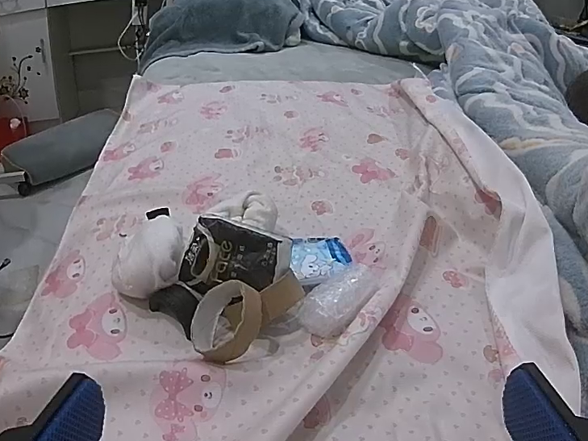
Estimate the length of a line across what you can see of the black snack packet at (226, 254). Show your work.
Physical size ≈ 8.0 cm
Edge pixels: (182, 254), (291, 254)
Size in pixels = 291 − 182 = 109 px
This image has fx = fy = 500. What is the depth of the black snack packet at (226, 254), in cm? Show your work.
Distance = focal length × physical size / size in pixels = 500 × 8.0 / 109 = 36.7 cm
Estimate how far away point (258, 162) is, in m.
0.593
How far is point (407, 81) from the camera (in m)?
0.752
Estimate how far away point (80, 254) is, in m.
0.431
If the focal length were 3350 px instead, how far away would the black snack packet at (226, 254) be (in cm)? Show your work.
Distance = focal length × physical size / size in pixels = 3350 × 8.0 / 109 = 245.9 cm
